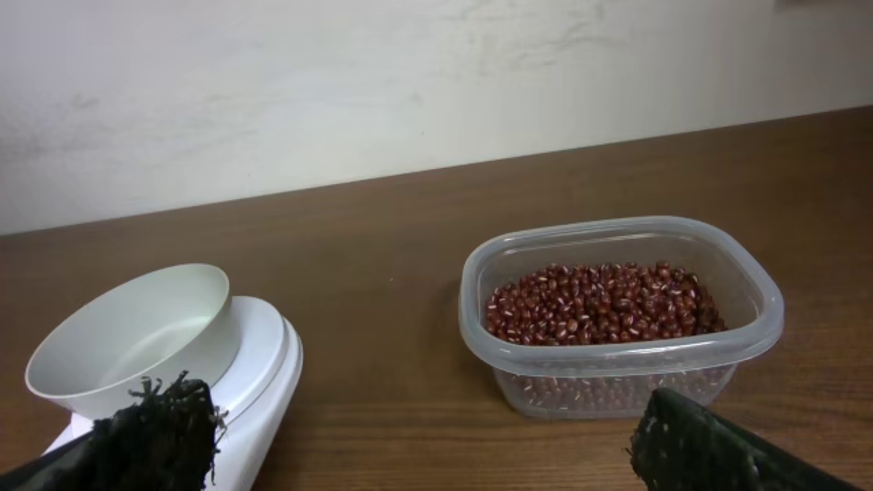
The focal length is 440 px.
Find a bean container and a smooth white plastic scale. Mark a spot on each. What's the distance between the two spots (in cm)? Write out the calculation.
Bean container: pixel (577, 382), depth ≈ 22.6 cm
Smooth white plastic scale: pixel (253, 390), depth ≈ 27.7 cm
Difference across the image ≈ 18.8 cm
Depth difference = 27.7 − 22.6 = 5.1 cm
Total distance = √(difference across the image² + depth difference²) = √(18.8² + 5.1²) = 19.5 cm
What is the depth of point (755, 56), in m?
0.512
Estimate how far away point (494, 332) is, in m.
0.266
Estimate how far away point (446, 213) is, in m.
0.501
